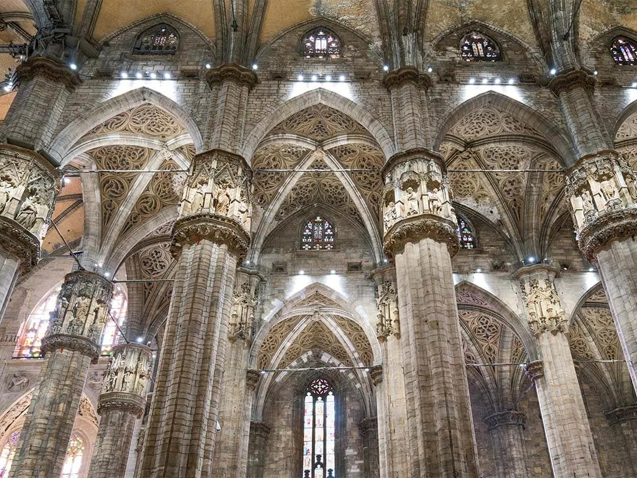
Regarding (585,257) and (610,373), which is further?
(610,373)

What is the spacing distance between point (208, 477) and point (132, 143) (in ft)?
34.9

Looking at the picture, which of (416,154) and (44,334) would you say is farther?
(44,334)

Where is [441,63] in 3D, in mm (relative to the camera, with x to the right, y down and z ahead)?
(3592, -5137, 16998)

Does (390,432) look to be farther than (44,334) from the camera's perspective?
No

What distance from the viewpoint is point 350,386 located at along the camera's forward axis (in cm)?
2574

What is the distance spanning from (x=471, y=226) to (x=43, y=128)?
48.4 feet

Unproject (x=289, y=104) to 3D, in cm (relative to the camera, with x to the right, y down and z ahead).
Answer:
(-78, -368, 1588)

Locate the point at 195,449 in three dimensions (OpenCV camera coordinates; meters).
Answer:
(-2.12, 3.63, 10.03)

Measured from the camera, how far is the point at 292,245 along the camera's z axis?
71.5ft

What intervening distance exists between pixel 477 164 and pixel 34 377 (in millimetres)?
19054

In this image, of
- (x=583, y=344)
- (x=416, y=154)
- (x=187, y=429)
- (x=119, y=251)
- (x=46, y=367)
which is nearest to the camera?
(x=187, y=429)

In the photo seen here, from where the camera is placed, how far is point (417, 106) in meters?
14.9

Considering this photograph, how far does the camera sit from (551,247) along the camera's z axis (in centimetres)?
2084

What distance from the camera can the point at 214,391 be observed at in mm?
11282

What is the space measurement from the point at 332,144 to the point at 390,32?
3985 millimetres

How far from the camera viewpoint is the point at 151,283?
842 inches

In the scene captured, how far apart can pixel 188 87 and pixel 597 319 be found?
18.1 metres

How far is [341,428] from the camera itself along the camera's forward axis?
24926mm

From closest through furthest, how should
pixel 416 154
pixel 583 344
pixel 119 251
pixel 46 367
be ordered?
1. pixel 416 154
2. pixel 46 367
3. pixel 119 251
4. pixel 583 344

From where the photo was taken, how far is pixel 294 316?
23.6 m

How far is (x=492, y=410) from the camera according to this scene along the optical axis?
79.9 ft

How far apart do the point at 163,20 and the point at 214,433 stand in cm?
1287
